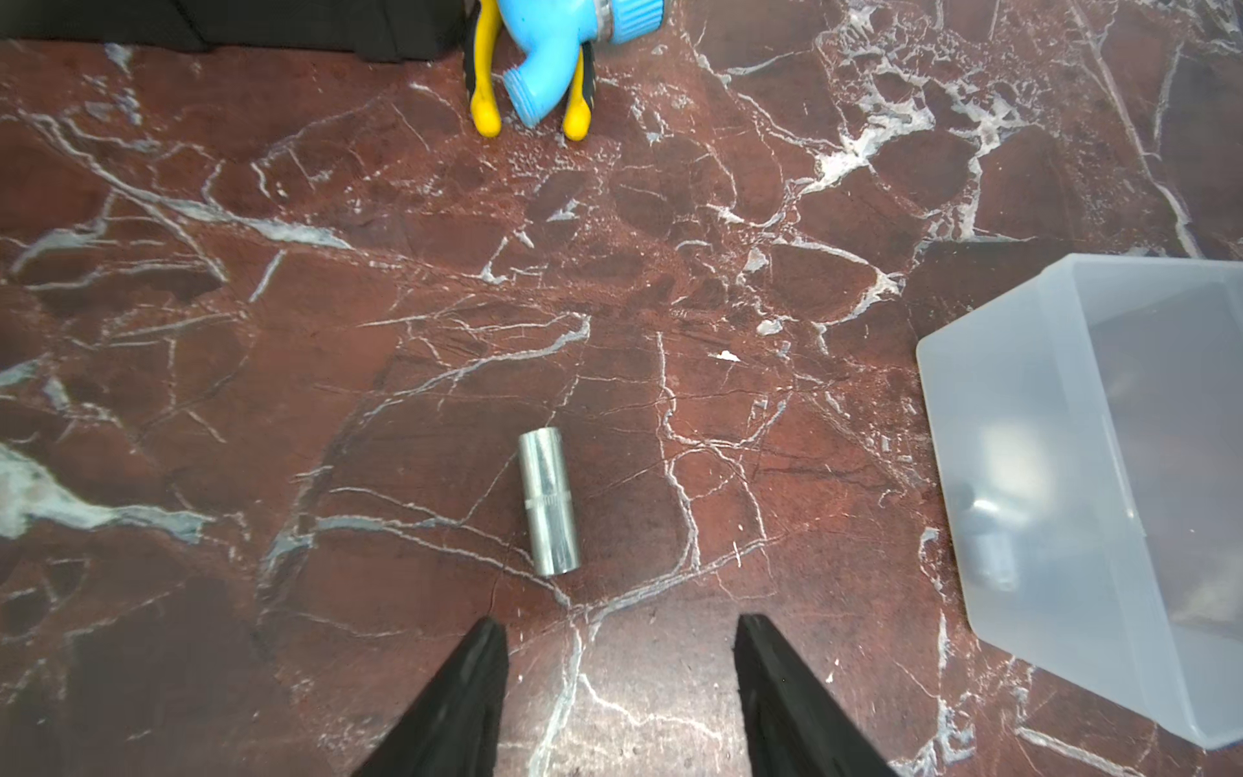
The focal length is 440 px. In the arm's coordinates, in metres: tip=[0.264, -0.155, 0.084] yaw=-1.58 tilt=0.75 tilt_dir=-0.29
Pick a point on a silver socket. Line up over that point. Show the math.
Silver socket: pixel (550, 511)
Going straight down, the gripper lands at: (571, 578)
Error right in the image ~ -0.010 m
Error up in the image ~ 0.023 m
Image right, in the arm's axes = (cos(yaw), sin(yaw)) = (cos(-1.58), sin(-1.58)) = (-0.009, -1.000)
Image up, in the arm's axes = (-sin(yaw), cos(yaw)) = (1.000, -0.009)
Move = error right * image right + error up * image up = -0.010 * (-0.009, -1.000) + 0.023 * (1.000, -0.009) = (0.023, 0.010) m
Goal = tip + move = (0.264, -0.155) + (0.023, 0.010) = (0.287, -0.145) m
Distance to move = sqrt(0.023**2 + 0.010**2) = 0.025 m
Lined up already (within 0.02 m)? 0.025 >= 0.02, so no
